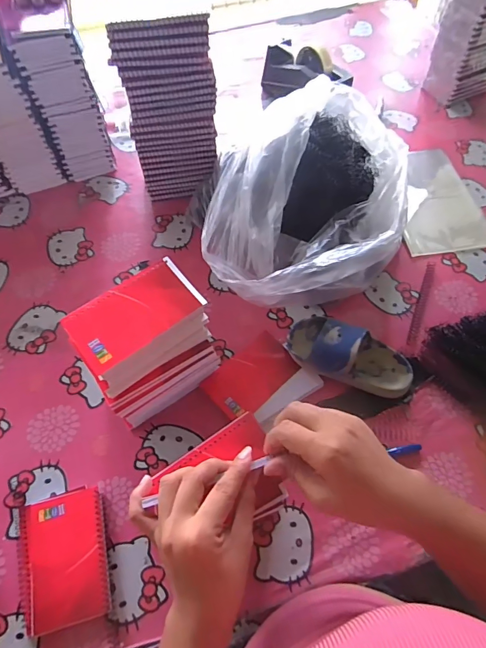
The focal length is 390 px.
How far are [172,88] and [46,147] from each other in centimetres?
27.4

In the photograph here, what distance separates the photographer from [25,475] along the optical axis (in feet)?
1.634

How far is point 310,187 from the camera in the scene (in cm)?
55.7

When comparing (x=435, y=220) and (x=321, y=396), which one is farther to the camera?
(x=435, y=220)

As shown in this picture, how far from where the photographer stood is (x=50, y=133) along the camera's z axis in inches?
26.57

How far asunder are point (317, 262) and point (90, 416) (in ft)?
1.220

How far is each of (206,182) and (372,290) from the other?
13.05 inches

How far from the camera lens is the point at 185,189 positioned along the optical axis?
70.2 centimetres

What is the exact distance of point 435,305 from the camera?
0.629m

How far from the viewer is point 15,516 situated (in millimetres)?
477

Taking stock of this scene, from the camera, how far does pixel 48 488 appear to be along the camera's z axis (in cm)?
49.3

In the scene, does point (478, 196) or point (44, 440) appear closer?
point (44, 440)

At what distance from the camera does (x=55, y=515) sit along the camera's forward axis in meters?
0.467

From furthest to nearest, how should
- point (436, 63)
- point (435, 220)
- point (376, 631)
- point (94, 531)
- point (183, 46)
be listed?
point (436, 63), point (435, 220), point (183, 46), point (94, 531), point (376, 631)

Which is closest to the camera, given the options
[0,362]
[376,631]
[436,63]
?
[376,631]

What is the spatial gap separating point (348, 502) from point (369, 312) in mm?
385

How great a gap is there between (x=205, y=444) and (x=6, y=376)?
13.24 inches

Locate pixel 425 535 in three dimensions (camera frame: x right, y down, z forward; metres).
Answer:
(0.145, 0.169, 0.311)

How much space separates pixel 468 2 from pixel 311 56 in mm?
315

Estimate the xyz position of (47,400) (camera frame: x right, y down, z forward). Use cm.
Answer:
(-27.4, 10.8, 54.9)

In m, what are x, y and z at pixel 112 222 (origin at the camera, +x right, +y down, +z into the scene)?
(-0.235, -0.182, 0.704)

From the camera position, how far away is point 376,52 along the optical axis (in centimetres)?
105.0

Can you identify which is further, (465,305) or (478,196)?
(478,196)
